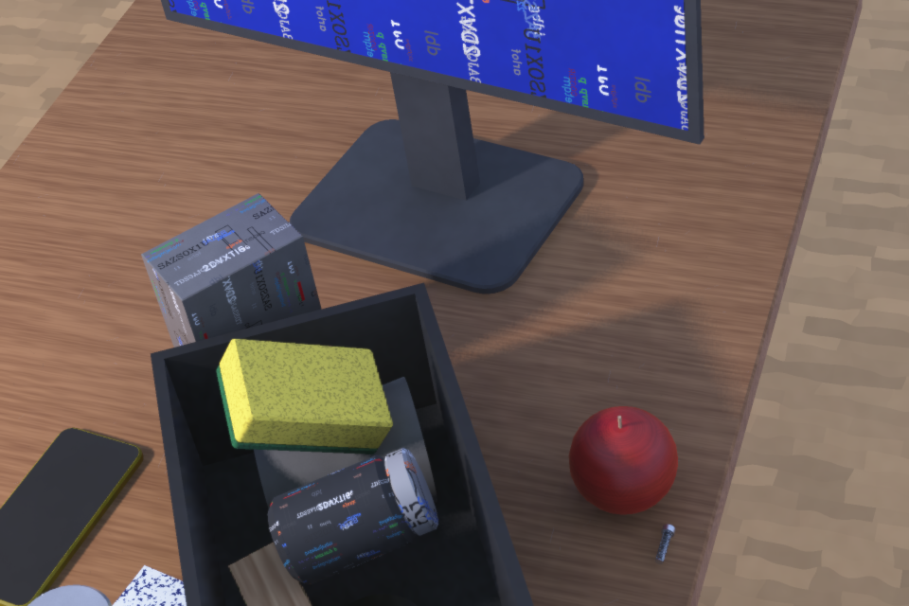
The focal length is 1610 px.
Q: Which sits further from the lens, the sponge at (303, 398) or the monitor at (439, 172)?
A: the monitor
Q: I need to know: is the spot at (323, 532) over 700 mm from the camera? Return a boolean.
A: true
Q: The jar at (351, 516): less than 2000 mm from camera? Return a boolean.
A: true
Q: Depth to the bolt at (665, 543), please. Give it in millimetres.
A: roughly 1105 mm
Q: The spot at (183, 340) vs the spot at (532, 110), which is nearer the lens?
A: the spot at (183, 340)
Q: Depth estimate for the spot at (445, 127), please. Give it in millimetres.
A: roughly 1336 mm
Q: how far away is the monitor at (439, 172) from the jar at (351, 516)
Give it in millimetres.
A: roughly 445 mm
Q: Where along the depth axis is the spot at (271, 432), counting from the camera, in millimetres?
A: roughly 1046 mm
